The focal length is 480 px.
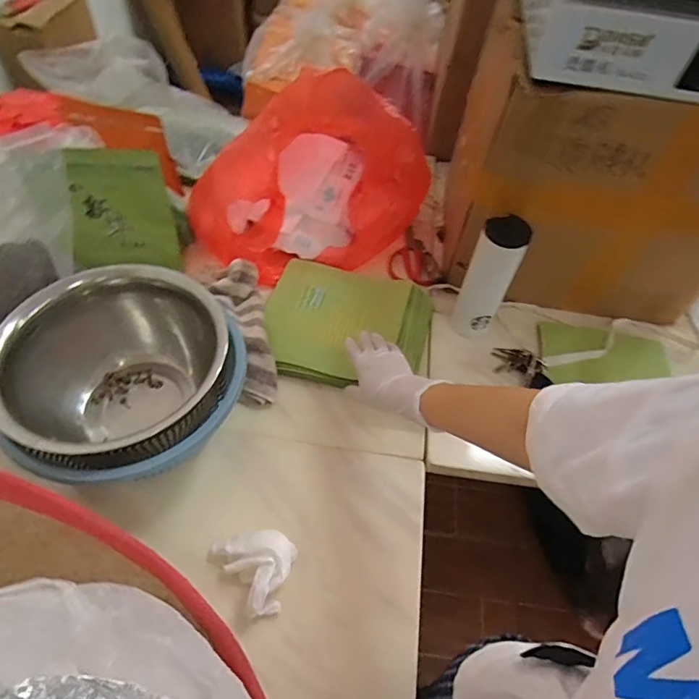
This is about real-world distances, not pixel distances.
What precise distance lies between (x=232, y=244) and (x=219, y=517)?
44.3cm

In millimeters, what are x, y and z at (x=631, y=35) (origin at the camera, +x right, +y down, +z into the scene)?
(308, -344, 530)

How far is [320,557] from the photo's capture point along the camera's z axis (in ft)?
2.04

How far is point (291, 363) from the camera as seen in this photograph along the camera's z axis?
2.505 feet

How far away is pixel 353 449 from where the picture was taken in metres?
0.72

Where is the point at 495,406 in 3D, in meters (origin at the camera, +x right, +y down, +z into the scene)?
(0.143, 0.056, 0.474)

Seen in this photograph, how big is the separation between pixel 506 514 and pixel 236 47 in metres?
2.39

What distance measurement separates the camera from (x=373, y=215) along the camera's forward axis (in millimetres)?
912

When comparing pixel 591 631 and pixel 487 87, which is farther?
pixel 591 631

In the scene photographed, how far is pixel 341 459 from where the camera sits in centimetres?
69.8

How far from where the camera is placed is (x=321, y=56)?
3.660 feet

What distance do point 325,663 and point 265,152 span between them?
0.70 m

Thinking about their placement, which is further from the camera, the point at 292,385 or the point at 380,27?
the point at 380,27

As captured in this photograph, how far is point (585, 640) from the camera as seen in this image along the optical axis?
1192mm

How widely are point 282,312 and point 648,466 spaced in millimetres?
618

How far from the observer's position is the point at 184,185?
102.7cm

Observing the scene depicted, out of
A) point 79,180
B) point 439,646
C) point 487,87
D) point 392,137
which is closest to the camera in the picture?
point 487,87

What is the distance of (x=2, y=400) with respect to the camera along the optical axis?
1.813 feet

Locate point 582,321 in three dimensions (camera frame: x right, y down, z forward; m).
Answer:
(0.425, -0.051, 0.882)

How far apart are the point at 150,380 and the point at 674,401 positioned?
0.68 metres

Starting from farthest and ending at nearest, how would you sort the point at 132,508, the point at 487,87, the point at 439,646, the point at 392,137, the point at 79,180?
the point at 439,646 > the point at 392,137 > the point at 79,180 > the point at 487,87 > the point at 132,508

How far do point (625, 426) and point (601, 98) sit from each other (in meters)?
0.47
